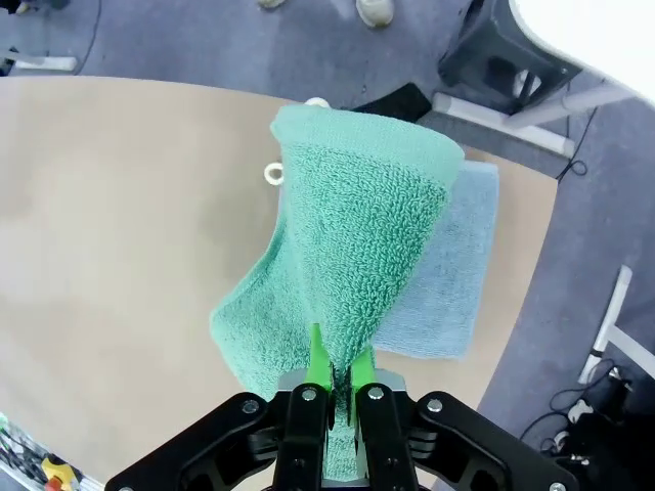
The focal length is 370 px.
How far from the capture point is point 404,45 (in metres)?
1.073

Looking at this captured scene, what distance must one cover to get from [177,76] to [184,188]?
1102 mm

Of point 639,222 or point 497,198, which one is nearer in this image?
point 497,198

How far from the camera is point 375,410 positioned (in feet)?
0.322

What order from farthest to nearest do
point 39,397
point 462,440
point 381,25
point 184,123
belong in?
point 381,25, point 39,397, point 184,123, point 462,440

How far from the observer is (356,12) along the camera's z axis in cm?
106.7

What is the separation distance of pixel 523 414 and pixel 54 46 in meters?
2.639

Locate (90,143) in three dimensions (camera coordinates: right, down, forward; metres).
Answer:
(-0.255, -0.117, 0.328)

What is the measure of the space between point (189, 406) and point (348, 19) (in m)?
1.204

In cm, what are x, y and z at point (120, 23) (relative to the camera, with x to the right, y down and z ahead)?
(-85.7, -94.5, 114.0)

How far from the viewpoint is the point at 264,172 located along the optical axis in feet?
1.020

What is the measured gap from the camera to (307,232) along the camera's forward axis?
150mm

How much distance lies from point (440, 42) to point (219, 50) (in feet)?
2.491

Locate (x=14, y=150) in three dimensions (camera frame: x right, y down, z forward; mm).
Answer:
(-405, -132, 340)

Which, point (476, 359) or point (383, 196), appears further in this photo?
point (476, 359)

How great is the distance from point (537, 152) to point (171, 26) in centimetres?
140.3

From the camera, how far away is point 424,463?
0.100 m

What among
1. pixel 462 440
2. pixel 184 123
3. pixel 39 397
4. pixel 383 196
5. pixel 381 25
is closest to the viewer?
pixel 462 440

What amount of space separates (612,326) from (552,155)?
69.2 cm

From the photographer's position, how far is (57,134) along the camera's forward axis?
1.081 feet

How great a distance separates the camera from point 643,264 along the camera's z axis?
1102 millimetres

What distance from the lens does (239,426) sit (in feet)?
0.299

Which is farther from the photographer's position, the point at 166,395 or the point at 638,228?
the point at 638,228
